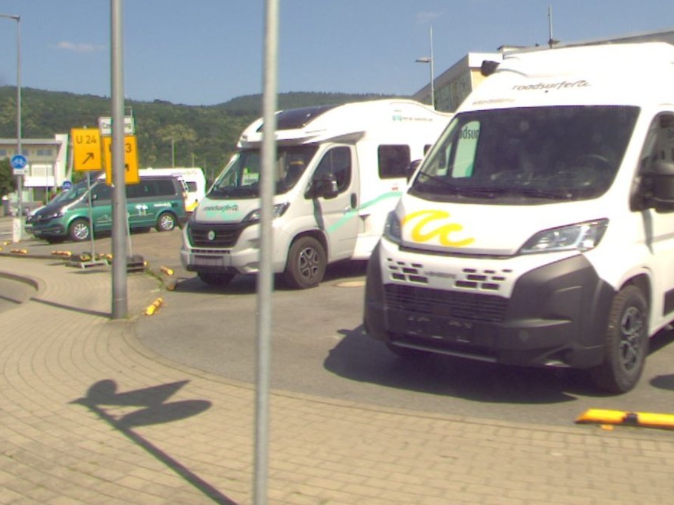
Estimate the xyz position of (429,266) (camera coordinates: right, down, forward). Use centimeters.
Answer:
(63, 9, 509)

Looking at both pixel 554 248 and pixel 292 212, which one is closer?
pixel 554 248

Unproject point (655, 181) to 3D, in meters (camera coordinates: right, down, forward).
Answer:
(2.32, -0.49, 5.19)

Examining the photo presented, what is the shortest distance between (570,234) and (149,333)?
469 centimetres

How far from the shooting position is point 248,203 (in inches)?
430

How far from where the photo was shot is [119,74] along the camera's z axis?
9056 mm

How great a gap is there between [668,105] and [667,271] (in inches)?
49.7

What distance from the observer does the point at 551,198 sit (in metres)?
5.07

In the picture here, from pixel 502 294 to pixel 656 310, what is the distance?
1464mm

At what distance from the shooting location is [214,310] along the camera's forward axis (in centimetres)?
927

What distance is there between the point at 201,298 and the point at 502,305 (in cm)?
653

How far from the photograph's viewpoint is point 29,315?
1007cm

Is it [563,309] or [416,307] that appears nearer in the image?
[563,309]

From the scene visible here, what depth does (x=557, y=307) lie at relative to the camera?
4.62m

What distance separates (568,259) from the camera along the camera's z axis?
471 cm

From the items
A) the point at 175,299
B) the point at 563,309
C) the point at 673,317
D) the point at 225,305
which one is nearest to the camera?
the point at 563,309

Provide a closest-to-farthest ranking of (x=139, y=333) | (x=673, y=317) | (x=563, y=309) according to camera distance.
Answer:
(x=563, y=309) → (x=673, y=317) → (x=139, y=333)

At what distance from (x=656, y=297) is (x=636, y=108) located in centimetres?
139

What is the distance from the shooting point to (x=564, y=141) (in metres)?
8.08

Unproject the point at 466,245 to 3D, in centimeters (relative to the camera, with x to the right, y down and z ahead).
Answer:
(88, -5, 505)

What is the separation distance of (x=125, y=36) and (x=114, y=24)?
188 millimetres

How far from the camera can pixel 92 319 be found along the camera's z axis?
9.23 m
